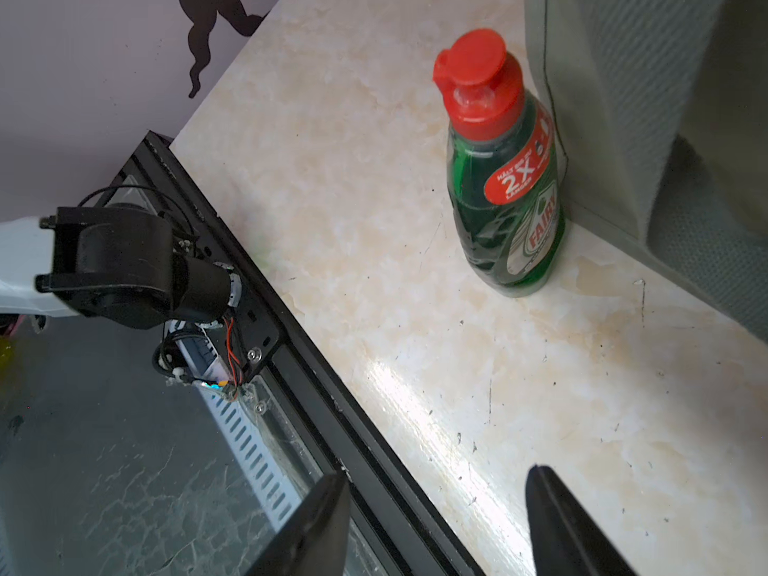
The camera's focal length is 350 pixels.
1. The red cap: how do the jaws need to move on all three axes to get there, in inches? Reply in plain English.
Seen from the gripper's frame, the fingertips reach the red cap by moving 0.5 in to the right, 3.8 in up and 3.1 in forward.
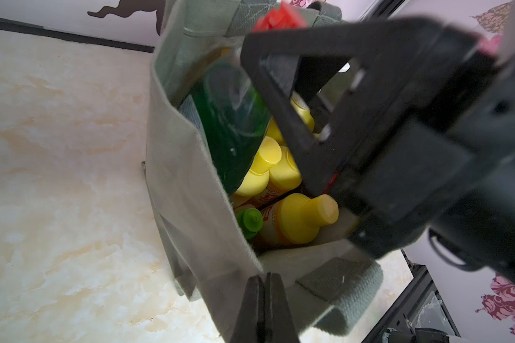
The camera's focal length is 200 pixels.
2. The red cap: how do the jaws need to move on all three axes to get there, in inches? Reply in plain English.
Seen from the gripper's frame, the fingertips reach the red cap by moving 0.5 in to the right, 4.3 in up and 2.6 in forward.
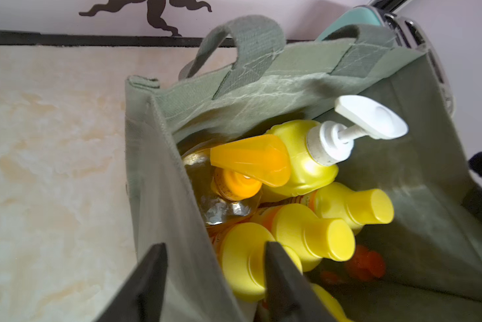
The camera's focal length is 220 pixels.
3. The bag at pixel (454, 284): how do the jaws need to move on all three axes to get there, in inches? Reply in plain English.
Seen from the gripper's frame, the fingertips reach the bag by moving 8.1 in to the right, 4.1 in down and 1.9 in forward.
